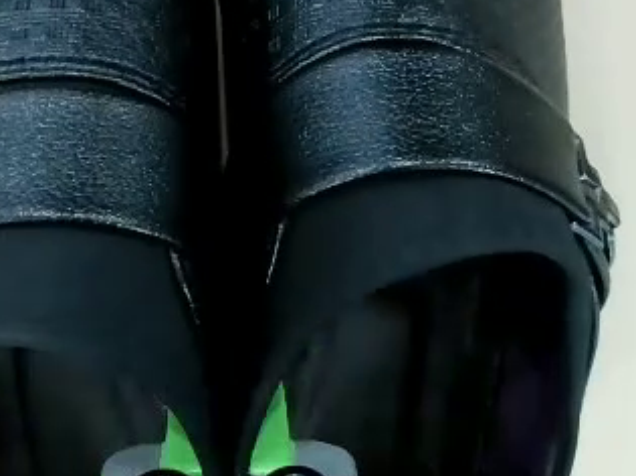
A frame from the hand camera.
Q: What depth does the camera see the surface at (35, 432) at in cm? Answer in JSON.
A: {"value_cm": 12.4}
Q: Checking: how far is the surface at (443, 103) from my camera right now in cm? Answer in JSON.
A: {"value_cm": 11.6}
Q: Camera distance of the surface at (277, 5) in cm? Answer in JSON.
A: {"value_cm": 12.9}
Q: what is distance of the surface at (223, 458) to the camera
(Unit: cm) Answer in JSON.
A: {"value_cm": 11.2}
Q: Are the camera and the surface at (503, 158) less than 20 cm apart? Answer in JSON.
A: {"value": true}
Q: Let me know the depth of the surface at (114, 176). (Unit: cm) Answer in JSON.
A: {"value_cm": 10.5}
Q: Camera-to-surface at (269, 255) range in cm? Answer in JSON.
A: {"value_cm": 11.7}
